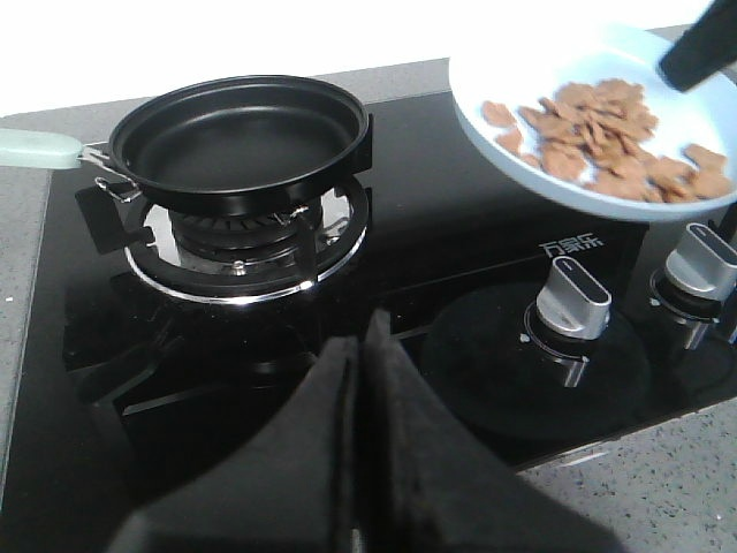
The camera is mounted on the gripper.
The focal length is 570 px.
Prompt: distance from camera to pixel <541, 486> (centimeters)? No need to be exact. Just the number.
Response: 27

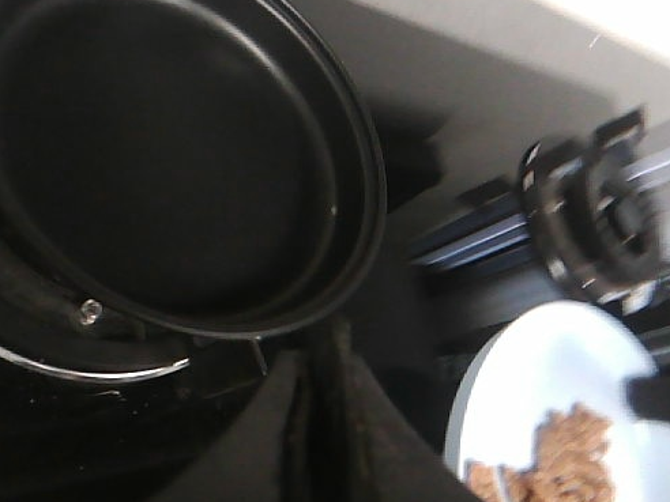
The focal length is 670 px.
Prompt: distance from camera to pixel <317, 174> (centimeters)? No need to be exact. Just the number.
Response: 30

